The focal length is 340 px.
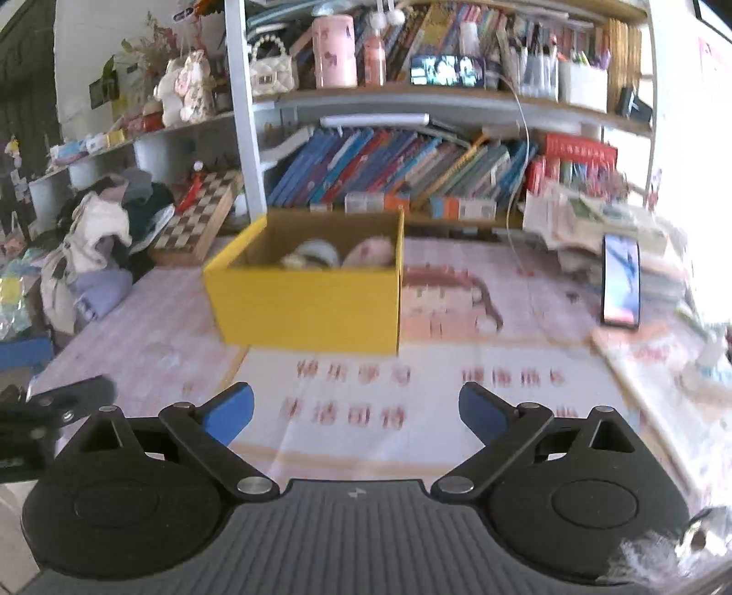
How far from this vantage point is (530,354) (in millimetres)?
398

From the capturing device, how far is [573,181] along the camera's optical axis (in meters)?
0.66

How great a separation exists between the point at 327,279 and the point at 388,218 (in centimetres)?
21.4

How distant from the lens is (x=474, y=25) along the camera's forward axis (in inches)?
19.32

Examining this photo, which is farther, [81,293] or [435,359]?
[81,293]

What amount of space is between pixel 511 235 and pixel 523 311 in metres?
0.29

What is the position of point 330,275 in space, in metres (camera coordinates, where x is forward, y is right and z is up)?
(0.362, -0.024, 0.031)

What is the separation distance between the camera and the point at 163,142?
87.2 cm

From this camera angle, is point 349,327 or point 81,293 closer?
point 349,327

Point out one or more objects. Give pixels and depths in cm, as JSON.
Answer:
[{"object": "phone", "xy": [619, 282], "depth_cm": 42.8}, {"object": "printed mat", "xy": [411, 393], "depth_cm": 36.4}]

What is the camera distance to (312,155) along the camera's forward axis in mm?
752

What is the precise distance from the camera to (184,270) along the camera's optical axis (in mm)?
656

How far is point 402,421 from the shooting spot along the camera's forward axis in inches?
13.04

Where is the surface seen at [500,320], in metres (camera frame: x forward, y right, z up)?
(0.463, 0.212, -0.022)

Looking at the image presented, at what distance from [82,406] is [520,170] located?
83.2cm

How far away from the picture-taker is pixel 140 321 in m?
0.51

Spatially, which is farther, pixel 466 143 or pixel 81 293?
pixel 466 143

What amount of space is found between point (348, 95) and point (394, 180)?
22.4cm
